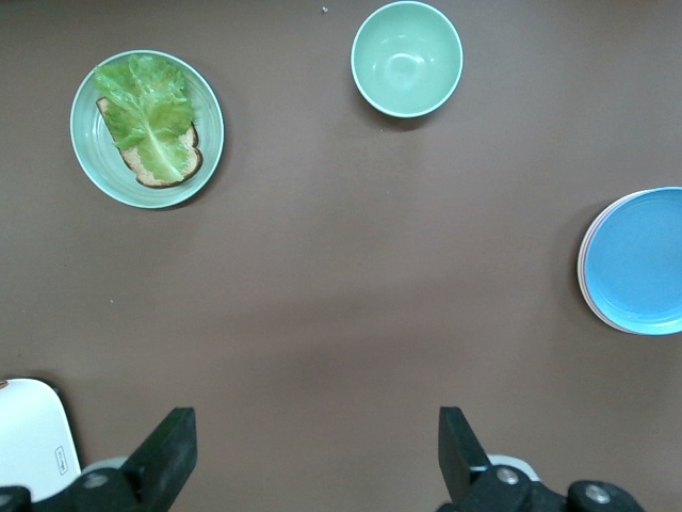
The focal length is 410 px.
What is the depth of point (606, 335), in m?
0.586
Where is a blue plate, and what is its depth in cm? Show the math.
Location: (633, 255)
Endpoints: (632, 196), (632, 332)
Apparent size = 332 - 196 = 136 px
Actual size ≈ 18.4 cm
Depth = focal length · actual size / apparent size = 410 · 18.4 / 136 = 55.5 cm
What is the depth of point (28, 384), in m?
0.573
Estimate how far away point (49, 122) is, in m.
0.556
